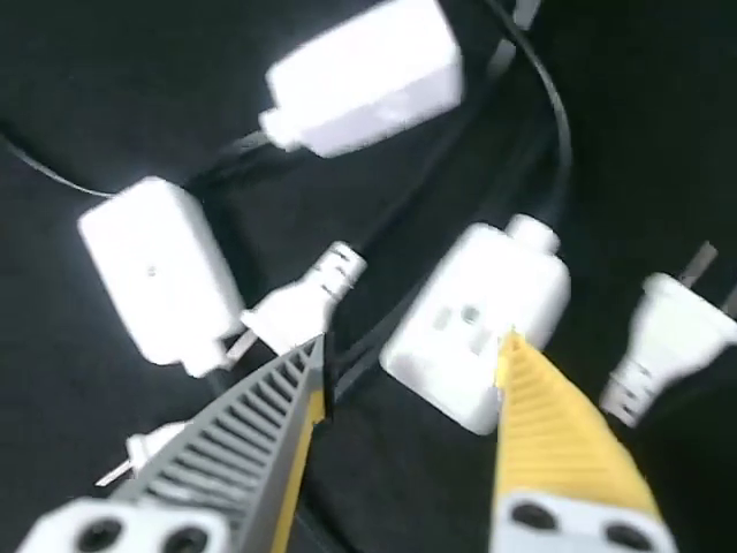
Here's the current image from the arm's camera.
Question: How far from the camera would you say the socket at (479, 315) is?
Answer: Roughly 5.4 in.

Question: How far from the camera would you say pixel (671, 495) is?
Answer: Roughly 5.7 in.

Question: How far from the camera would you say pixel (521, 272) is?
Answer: Roughly 5.4 in.

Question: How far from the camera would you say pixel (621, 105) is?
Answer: Roughly 6.2 in.

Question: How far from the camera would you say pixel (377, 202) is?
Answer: Roughly 6.4 in.

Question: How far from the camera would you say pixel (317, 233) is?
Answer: Roughly 6.5 in.

